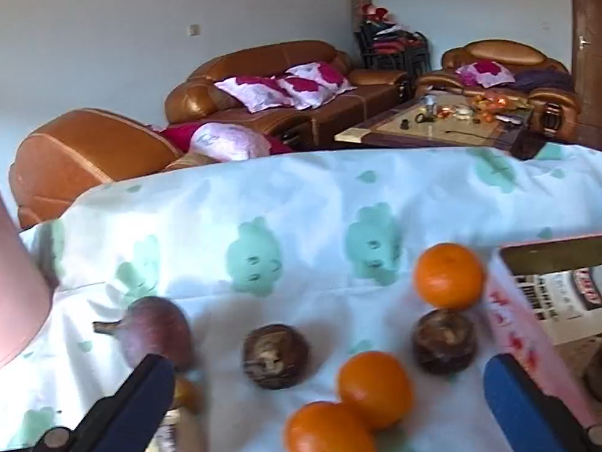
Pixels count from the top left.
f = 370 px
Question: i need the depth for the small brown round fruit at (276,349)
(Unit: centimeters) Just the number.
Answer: 19.2

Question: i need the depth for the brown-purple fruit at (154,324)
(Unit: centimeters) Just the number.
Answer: 18.6

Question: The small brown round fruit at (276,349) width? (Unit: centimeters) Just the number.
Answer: 3.7

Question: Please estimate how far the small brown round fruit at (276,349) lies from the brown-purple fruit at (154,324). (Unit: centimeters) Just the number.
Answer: 6.9

